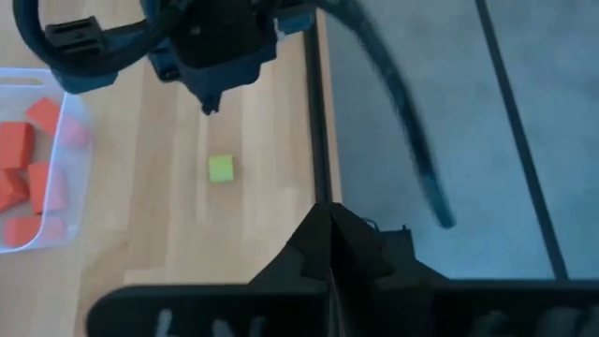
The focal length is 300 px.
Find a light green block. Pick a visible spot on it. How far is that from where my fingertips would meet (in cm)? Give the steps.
Where the fingertips would meet: pixel (327, 219), depth ≈ 10.9 cm
Light green block: pixel (219, 162), depth ≈ 41.5 cm
Forward = object depth - fingertip depth = 41.5 - 10.9 = 30.6 cm
Right of the fingertips ≈ -11.9 cm
Down from the fingertips ≈ -2.7 cm
Distance = sqrt(forward^2 + right^2 + down^2) = sqrt(30.6^2 + (-11.9)^2 + (-2.7)^2) = 32.9 cm
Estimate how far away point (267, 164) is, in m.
0.427
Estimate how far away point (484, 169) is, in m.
1.441
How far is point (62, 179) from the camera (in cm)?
33.7
